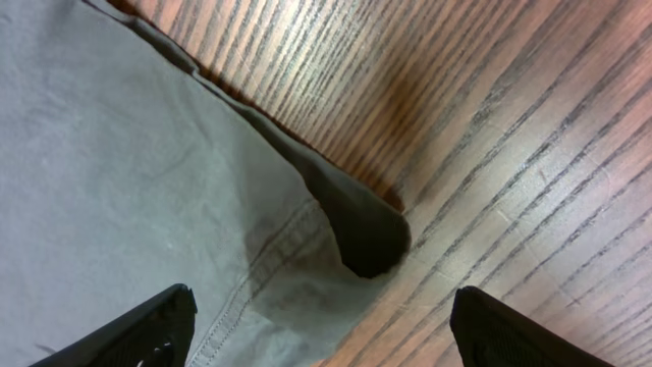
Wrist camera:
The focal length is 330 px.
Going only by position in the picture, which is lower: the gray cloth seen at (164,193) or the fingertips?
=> The fingertips
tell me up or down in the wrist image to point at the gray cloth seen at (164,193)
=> Up
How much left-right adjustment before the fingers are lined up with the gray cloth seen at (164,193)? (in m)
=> Left by 0.066 m
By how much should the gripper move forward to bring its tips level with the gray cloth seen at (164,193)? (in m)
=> Approximately 0.050 m
